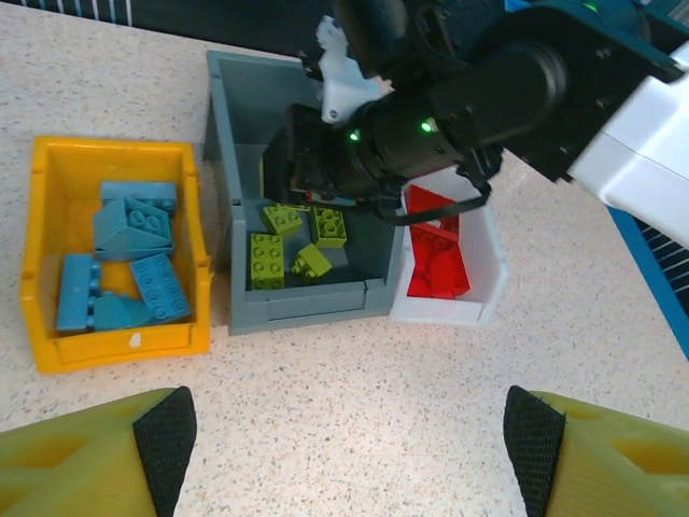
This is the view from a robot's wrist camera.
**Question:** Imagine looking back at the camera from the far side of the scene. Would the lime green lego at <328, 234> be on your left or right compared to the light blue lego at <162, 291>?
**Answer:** Left

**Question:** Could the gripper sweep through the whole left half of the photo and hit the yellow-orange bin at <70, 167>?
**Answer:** Yes

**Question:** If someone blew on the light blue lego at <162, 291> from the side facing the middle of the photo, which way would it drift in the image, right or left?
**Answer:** Left

